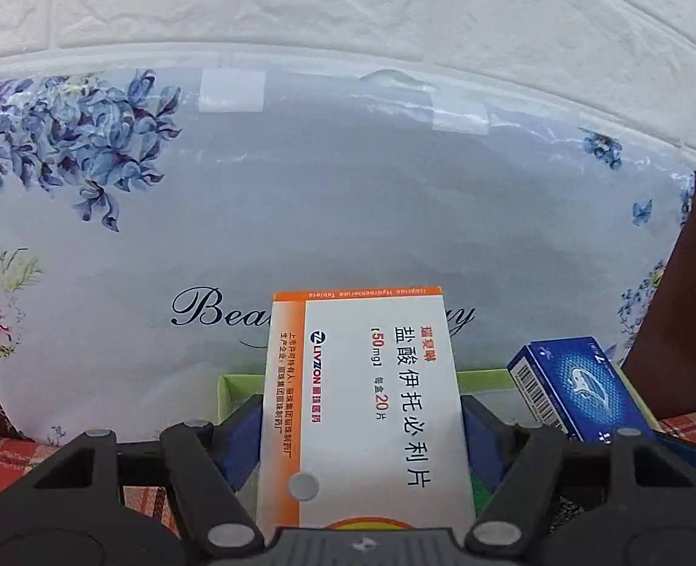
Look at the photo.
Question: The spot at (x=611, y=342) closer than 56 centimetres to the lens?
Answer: Yep.

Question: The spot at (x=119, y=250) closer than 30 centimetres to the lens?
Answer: Yep.

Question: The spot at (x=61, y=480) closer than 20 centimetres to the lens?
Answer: Yep.

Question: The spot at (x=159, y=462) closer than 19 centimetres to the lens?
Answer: Yep.

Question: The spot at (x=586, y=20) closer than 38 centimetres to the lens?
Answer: Yep.

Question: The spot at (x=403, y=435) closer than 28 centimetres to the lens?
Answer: Yep.

